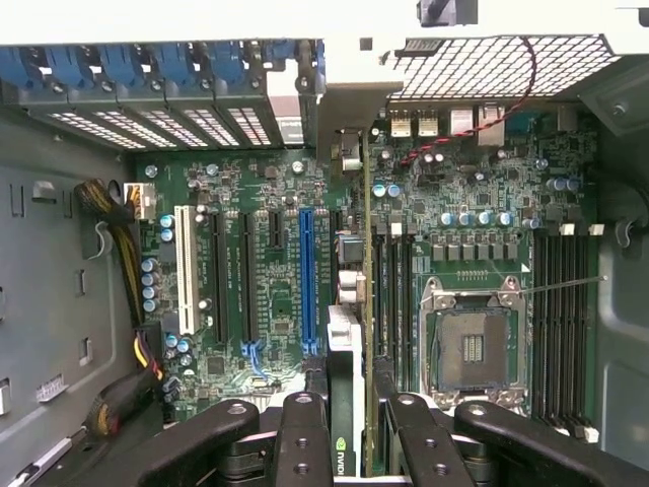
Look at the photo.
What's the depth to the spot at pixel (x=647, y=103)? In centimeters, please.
roughly 19.7 centimeters

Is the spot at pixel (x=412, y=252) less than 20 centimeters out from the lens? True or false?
false

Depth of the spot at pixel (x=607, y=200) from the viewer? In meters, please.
roughly 0.272 meters

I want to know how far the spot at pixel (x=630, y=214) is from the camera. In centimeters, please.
roughly 25.6 centimeters

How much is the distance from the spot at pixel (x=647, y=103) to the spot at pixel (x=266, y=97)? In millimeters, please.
roughly 188 millimeters

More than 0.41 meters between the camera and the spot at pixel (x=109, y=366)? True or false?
false

